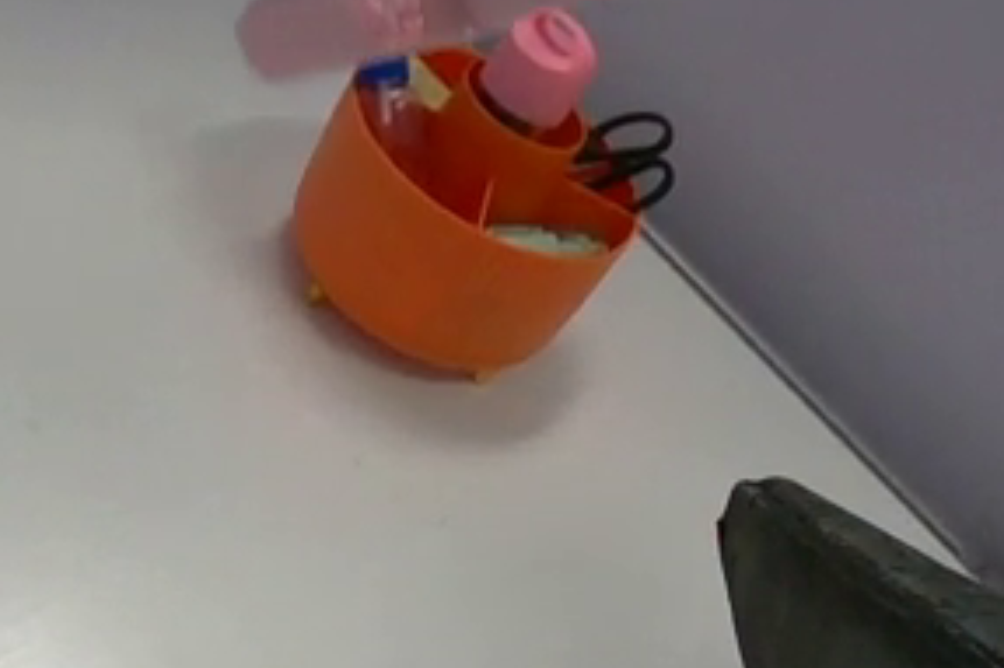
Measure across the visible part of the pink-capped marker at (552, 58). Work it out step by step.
Actual size ≈ 4.8 cm
Endpoints: (508, 110), (581, 25)
Size in pixels = sqrt((581 - 508)^2 + (110 - 25)^2) = 112 px
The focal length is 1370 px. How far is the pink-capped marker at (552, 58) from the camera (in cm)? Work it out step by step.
Depth = focal length * actual size / size in pixels = 1370 * 4.8 / 112 = 58.7 cm
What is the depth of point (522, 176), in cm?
59.3
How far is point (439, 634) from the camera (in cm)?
53.5
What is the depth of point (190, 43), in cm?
73.8
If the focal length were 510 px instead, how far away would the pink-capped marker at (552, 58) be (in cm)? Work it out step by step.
Depth = focal length * actual size / size in pixels = 510 * 4.8 / 112 = 21.9 cm
